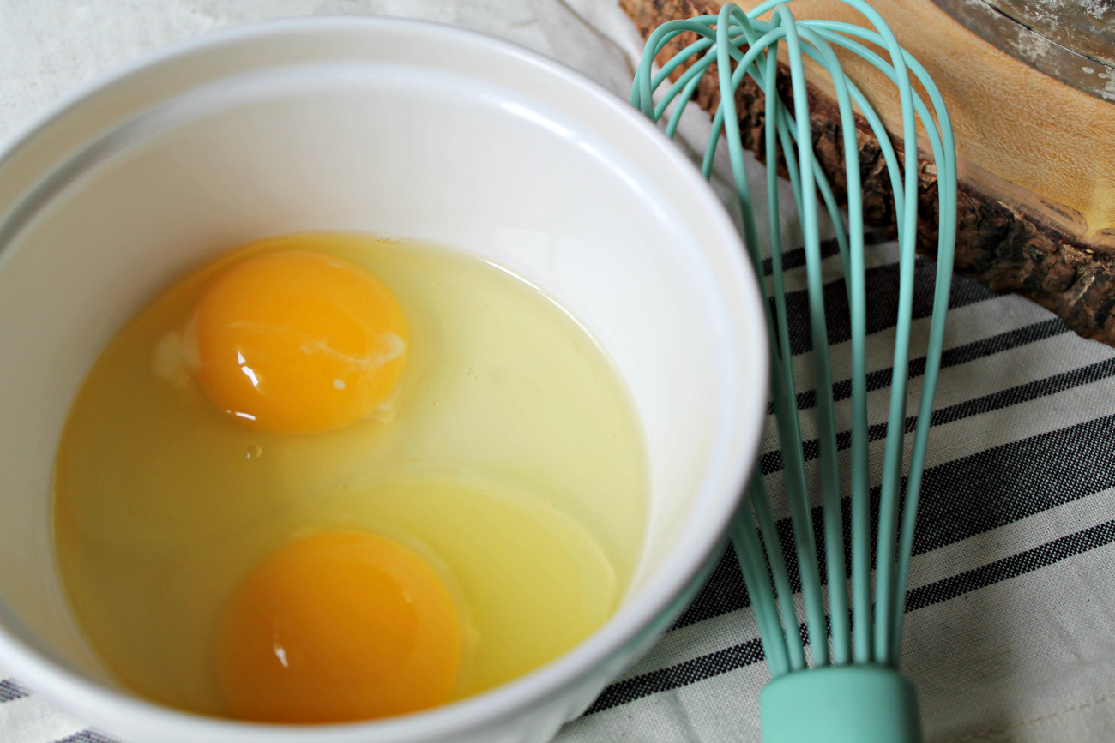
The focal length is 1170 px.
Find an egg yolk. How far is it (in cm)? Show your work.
Position in the image: (339, 634)
Endpoints: (219, 652), (455, 616)
Size in pixels = √((455 - 219)² + (652 - 616)²) = 239 px
Real size ≈ 4.0 cm
Depth = focal length · real size / size in pixels = 1170 · 4.0 / 239 = 19.6 cm
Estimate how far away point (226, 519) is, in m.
0.209
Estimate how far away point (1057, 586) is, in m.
0.223
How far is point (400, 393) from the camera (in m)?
0.226
